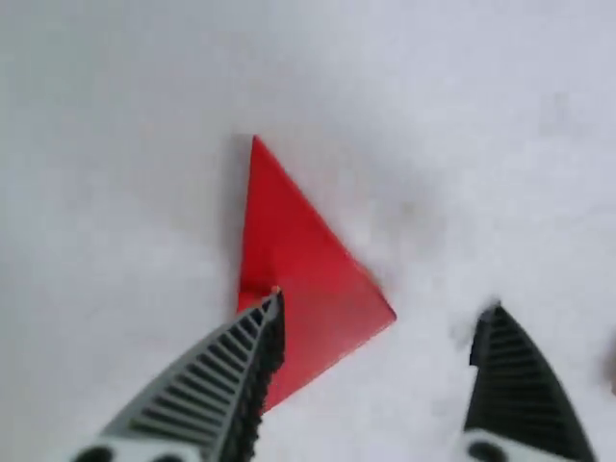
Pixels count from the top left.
Camera distance of the flat red triangle @ <299, 261>?
A: 394mm B: 130mm C: 189mm D: 273mm
-> B
Guess how far the spot at <343, 397> is from the lens.
A: 149mm B: 244mm
-> A
Measure the straight-line distance from the flat red triangle @ <299, 261> to the spot at <474, 193>.
A: 56mm B: 34mm
-> A
Which of these two is further from the camera: the spot at <46, 256>, the spot at <524, 352>?
A: the spot at <524, 352> B: the spot at <46, 256>
-> B
Which is farther from the spot the photo was taken from, the spot at <175, 378> or the spot at <474, 193>?
A: the spot at <474, 193> B: the spot at <175, 378>
-> A
